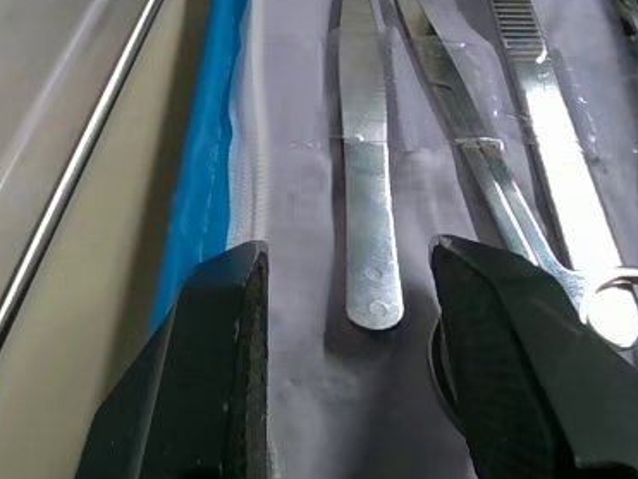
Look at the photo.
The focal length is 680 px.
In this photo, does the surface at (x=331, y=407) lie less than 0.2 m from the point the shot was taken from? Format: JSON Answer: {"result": true}
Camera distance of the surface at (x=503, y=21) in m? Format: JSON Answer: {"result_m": 0.149}
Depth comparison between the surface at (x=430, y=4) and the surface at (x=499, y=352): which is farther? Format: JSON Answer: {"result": "surface at (x=430, y=4)"}
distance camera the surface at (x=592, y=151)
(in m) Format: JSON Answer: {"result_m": 0.129}
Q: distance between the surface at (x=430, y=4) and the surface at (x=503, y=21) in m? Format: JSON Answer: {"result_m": 0.017}
